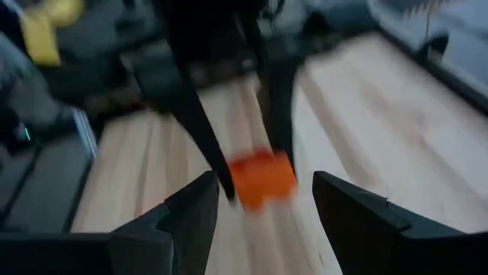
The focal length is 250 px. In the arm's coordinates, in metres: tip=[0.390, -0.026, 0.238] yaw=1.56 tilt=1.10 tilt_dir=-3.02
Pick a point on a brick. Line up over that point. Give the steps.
Brick: at (261, 177)
Spot straight below the gripper: below the image
Error right in the image ≈ -0.008 m
Error up in the image ≈ 0.016 m
Image right, in the arm's axes = (cos(yaw), sin(yaw)) = (cos(1.56), sin(1.56)) = (0.011, 1.000)
Image up, in the arm's axes = (-sin(yaw), cos(yaw)) = (-1.000, 0.011)
Move = error right × image right + error up × image up = -0.008 × (0.011, 1.000) + 0.016 × (-1.000, 0.011) = (-0.016, -0.008) m
New position = tip + move = (0.390, -0.026) + (-0.016, -0.008) = (0.374, -0.034) m
Length of the move = √((-0.016)² + (-0.008)²) = 0.018 m
Lined up before the move (within 0.02 m)? 0.018 < 0.02, so yes
